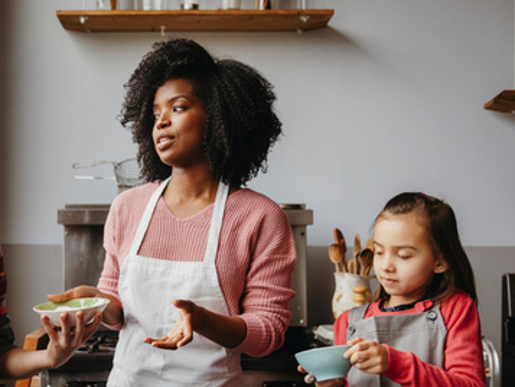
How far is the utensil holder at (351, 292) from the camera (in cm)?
298.8
